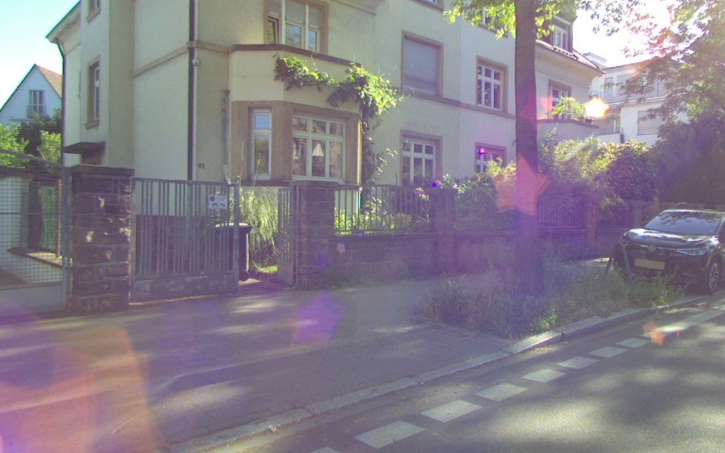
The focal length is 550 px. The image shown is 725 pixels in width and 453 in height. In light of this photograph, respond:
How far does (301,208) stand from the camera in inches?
370

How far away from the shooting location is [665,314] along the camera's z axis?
827 cm

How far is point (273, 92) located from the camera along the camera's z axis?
13.3 m

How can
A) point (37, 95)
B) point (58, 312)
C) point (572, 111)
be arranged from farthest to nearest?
point (37, 95)
point (572, 111)
point (58, 312)

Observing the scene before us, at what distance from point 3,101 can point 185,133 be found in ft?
167

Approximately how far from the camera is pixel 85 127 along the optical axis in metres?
17.6

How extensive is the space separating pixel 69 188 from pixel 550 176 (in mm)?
11432

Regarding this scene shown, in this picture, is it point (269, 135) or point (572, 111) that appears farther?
point (572, 111)

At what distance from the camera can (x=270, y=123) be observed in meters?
13.4

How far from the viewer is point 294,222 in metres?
9.39

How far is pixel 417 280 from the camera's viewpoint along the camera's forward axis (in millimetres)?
10375

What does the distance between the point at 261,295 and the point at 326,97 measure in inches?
280

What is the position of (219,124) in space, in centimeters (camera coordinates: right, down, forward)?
(-352, -242, 1354)

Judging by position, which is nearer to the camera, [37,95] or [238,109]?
[238,109]

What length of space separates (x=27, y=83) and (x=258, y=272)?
54367 mm

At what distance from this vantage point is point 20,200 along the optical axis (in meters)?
10.8

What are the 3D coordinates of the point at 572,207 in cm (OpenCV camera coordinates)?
(607, -52, 1558)

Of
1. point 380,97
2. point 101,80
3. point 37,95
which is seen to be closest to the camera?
point 380,97

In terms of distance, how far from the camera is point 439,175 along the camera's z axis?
1910 centimetres

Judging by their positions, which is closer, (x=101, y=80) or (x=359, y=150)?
(x=359, y=150)

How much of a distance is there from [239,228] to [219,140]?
3.83m

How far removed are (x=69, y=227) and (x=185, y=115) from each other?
716cm

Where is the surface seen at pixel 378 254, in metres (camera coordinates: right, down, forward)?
(0.32, 0.51, 10.33)
